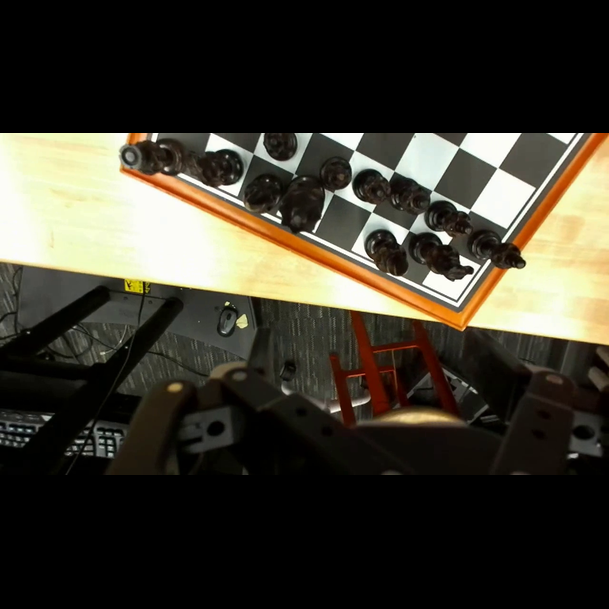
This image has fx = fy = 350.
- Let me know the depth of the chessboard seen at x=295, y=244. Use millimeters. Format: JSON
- {"result_mm": 344}
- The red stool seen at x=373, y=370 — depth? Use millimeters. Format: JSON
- {"result_mm": 1039}
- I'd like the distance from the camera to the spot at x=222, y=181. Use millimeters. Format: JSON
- {"result_mm": 286}
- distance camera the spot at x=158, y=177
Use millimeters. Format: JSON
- {"result_mm": 322}
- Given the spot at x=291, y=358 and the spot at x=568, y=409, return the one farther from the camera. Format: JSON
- {"result": "spot at x=291, y=358"}
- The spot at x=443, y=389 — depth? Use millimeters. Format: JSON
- {"result_mm": 1053}
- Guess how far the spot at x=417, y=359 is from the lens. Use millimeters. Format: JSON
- {"result_mm": 1540}
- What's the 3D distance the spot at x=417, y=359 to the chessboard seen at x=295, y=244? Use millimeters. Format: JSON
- {"result_mm": 1334}
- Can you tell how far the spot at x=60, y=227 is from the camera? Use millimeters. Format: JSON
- {"result_mm": 360}
